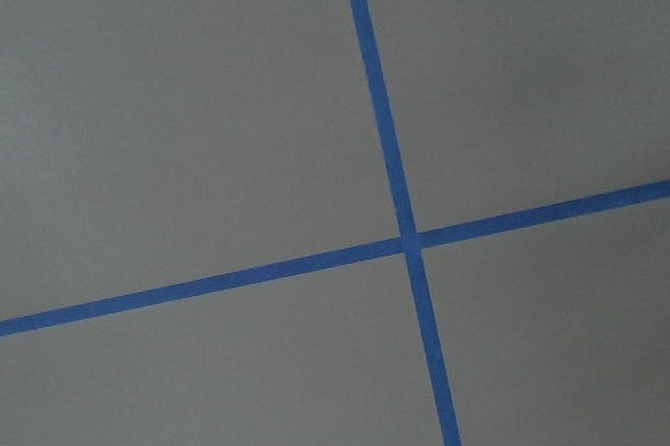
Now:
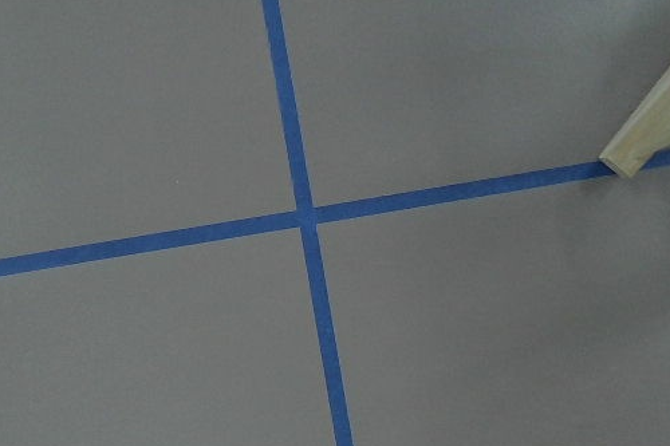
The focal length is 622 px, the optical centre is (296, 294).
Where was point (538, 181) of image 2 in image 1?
[656, 193]
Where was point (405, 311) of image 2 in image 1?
[515, 333]
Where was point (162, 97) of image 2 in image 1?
[267, 134]
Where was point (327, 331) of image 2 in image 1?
[435, 354]
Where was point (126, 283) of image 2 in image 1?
[240, 313]
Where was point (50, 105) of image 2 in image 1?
[164, 149]
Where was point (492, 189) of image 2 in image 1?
[605, 204]
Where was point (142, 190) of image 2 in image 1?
[251, 225]
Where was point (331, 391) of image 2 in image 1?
[441, 414]
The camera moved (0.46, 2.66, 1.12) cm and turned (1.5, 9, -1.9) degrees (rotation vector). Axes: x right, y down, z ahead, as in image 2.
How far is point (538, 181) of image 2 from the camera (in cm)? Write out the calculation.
Match in image 1: (656, 193)
Lens distortion: small
With the camera's turn undone = (656, 193) rotated by (-1.5, -9, 1.9) degrees = (537, 226)
Parallax in y = 226 − 181 = 45 px
Pixels from centre = 226 − 294 = -68 px
Depth = (focal length × move down − pixels from centre × move ahead) / parallax = (622 × 2.66 − (-68) × 1.12) / 45 = (1654.52 − (-76.16)) / 45 = 1730.68 / 45 = 38.5 cm
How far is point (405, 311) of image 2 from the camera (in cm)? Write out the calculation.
Match in image 1: (515, 333)
Lens distortion: small
With the camera's turn undone = (515, 333) rotated by (-1.5, -9, 1.9) degrees = (409, 353)
Parallax in y = 353 − 311 = 42 px
Pixels from centre = 353 − 294 = 59 px
Depth = (focal length × move down − pixels from centre × move ahead) / parallax = (622 × 2.66 − 59 × 1.12) / 42 = (1654.52 − 66.08) / 42 = 1588.44 / 42 = 37.8 cm
